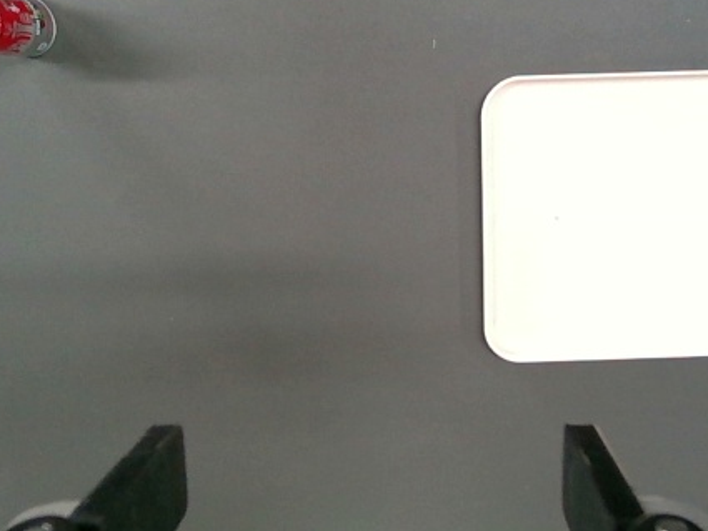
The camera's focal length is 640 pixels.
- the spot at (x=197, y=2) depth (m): 0.496
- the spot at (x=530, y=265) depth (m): 0.539
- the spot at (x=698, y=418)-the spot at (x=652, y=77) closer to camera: spot at (x=652, y=77)
